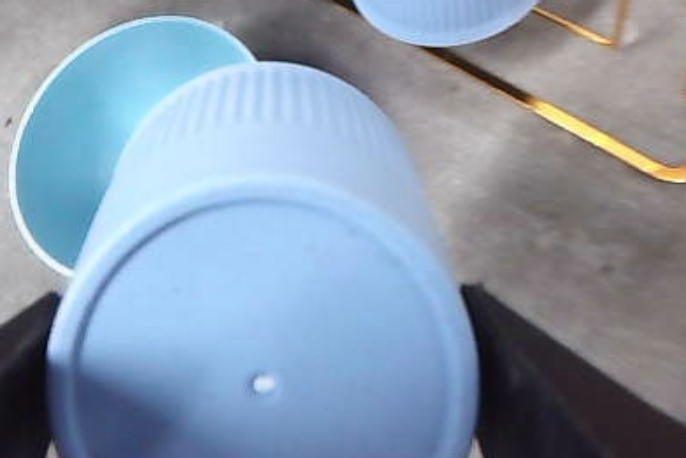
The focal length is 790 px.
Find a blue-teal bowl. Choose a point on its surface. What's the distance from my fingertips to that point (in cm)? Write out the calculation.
Where the fingertips would meet: pixel (265, 317), depth ≈ 12.3 cm
Blue-teal bowl: pixel (97, 141), depth ≈ 36.9 cm
Forward = object depth - fingertip depth = 36.9 - 12.3 = 24.6 cm
Right of the fingertips ≈ -7.7 cm
Down from the fingertips ≈ -2.3 cm
Straight-line distance = √(forward² + right² + down²) = √(24.6² + (-7.7)² + (-2.3)²) = 25.9 cm
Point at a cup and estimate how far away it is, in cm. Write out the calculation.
Position in the image: (265, 325)
Edges: (62, 303), (462, 303)
Apparent size = 462 - 62 = 400 px
Actual size ≈ 4.9 cm
Depth = focal length × actual size / apparent size = 790 × 4.9 / 400 = 9.7 cm
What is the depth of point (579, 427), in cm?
8.2
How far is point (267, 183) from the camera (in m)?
0.095
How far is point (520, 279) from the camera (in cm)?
30.6
